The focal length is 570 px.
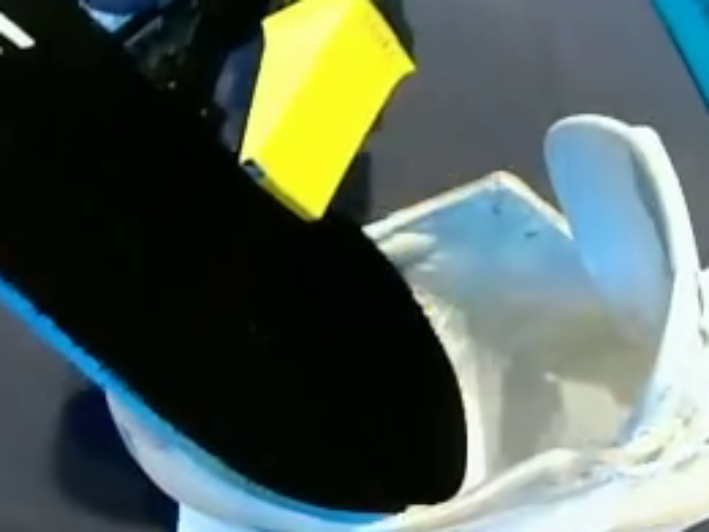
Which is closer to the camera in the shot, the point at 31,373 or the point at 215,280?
the point at 215,280

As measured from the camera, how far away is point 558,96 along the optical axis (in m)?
0.365

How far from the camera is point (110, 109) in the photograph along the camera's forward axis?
3.43 inches

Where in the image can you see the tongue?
(623,218)

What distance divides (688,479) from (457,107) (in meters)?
0.259

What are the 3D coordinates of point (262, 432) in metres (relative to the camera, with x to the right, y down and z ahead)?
(-0.018, 0.030, 0.102)

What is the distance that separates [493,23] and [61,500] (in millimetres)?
421

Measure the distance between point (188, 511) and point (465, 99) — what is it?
0.288 m

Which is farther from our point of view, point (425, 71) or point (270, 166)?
point (425, 71)

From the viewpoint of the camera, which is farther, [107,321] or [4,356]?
[4,356]

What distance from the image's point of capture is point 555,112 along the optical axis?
35.5 centimetres

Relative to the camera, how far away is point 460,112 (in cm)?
34.6

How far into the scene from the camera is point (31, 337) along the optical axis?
254mm

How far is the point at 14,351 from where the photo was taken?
0.249 meters

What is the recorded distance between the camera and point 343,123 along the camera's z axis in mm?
108

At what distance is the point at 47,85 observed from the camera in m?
0.077

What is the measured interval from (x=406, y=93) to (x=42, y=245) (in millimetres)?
309

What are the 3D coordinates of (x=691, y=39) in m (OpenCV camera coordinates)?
(0.278, -0.208, 0.406)
